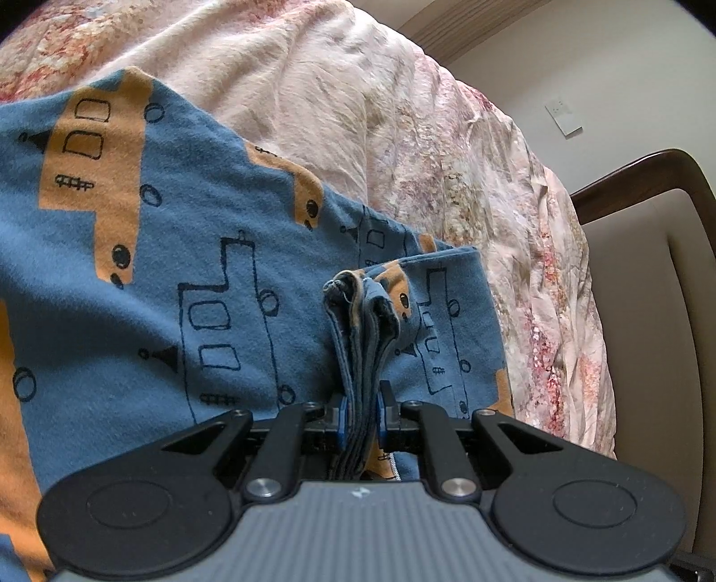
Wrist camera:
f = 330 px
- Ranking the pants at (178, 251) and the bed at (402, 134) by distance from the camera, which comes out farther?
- The bed is further away.
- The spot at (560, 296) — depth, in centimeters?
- Estimated at 47.1 cm.
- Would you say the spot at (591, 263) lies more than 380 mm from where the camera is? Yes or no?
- Yes
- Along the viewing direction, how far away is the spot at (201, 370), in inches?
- The camera is 4.2 in from the spot at (201, 370).
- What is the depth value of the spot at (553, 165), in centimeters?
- The spot at (553, 165) sits about 101.8 cm away.
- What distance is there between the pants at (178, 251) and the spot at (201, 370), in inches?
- ~1.8 in
